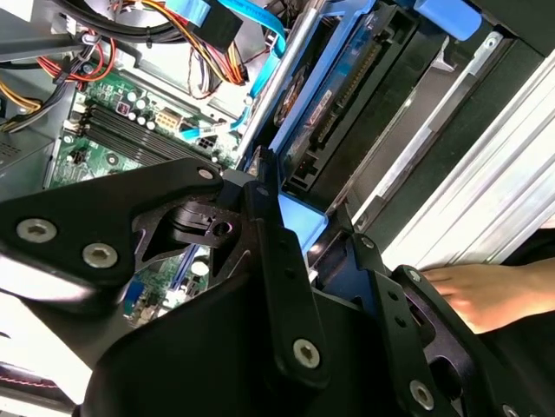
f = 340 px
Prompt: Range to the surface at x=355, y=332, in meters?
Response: About 0.084 m.

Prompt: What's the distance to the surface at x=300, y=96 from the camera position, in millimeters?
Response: About 155 mm.

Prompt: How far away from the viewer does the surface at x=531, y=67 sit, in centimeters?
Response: About 15.9 cm.

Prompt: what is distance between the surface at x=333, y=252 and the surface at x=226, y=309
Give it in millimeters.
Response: About 67 mm.

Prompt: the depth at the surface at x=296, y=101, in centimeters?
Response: About 16.3 cm.

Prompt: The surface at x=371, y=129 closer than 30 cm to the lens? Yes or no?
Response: Yes.

